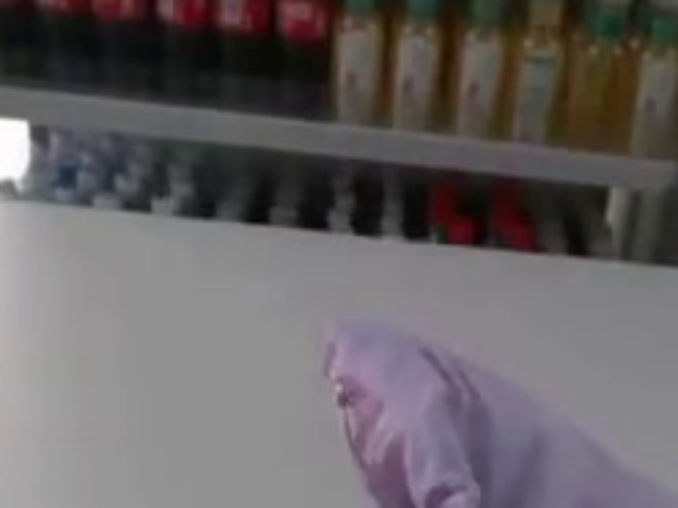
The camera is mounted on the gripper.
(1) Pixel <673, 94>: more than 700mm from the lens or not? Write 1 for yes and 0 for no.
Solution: 1
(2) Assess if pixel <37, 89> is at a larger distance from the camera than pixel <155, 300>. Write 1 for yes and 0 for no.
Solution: 1
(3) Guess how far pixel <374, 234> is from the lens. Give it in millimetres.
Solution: 1223mm
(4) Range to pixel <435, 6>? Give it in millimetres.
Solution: 1061mm
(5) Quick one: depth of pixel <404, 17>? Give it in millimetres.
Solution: 1069mm
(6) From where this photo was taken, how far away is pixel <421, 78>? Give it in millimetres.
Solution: 1079mm
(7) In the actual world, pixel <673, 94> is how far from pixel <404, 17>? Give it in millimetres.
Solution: 332mm
